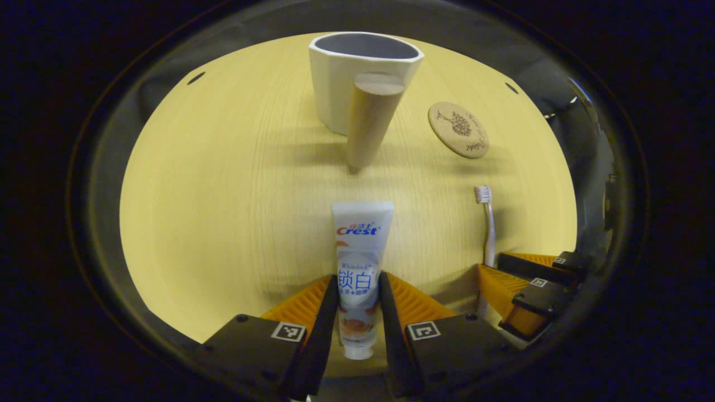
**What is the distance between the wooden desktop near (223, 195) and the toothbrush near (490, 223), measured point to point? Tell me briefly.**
Somewhere around 28.5 cm.

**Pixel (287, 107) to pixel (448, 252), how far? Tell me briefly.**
Around 24.9 cm.

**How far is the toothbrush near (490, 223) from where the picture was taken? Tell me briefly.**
The depth is 15.7 cm.

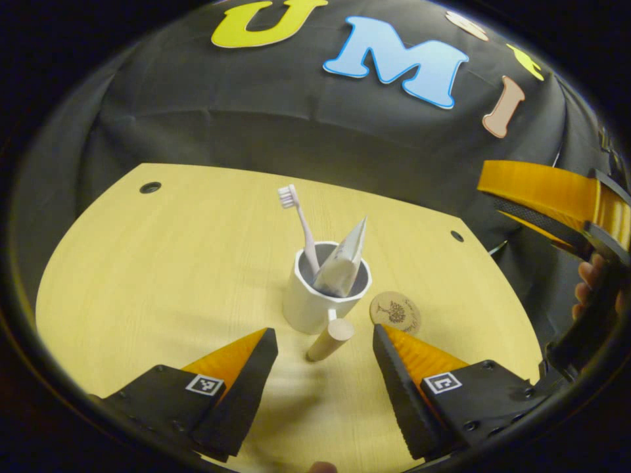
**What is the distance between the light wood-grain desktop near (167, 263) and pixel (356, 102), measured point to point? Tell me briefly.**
Somewhere around 65.2 cm.

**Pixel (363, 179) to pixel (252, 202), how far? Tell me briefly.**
Around 40.1 cm.

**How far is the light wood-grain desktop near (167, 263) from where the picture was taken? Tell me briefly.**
The depth is 27.7 cm.

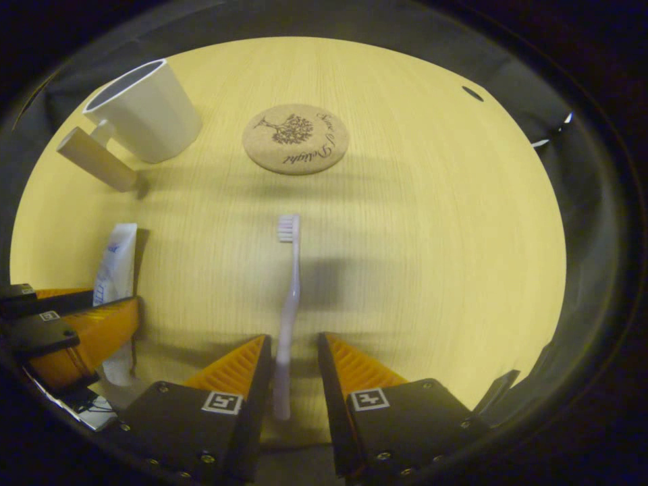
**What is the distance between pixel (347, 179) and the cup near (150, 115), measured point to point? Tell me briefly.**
Somewhere around 15.7 cm.

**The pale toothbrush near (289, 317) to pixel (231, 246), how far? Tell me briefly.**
Around 6.6 cm.

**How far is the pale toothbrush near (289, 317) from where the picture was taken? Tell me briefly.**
The depth is 12.7 cm.

